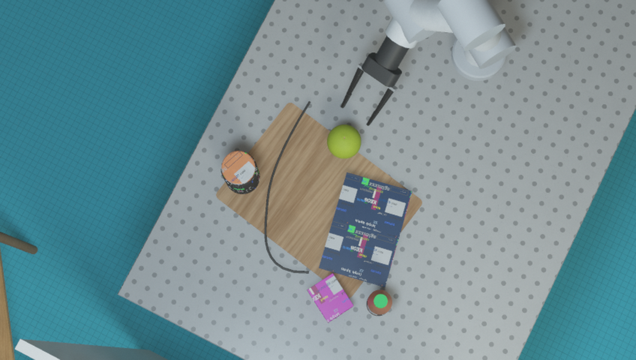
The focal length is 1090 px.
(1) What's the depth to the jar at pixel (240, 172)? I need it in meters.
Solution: 2.41 meters
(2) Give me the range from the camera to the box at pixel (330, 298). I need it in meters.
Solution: 2.47 meters
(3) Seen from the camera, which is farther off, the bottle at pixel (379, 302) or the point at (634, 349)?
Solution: the point at (634, 349)
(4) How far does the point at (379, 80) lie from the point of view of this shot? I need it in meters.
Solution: 2.40 meters
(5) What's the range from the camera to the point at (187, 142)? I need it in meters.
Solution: 3.49 meters
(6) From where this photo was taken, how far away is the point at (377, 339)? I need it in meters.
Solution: 2.49 meters
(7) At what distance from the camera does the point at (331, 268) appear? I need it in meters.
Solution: 2.50 meters
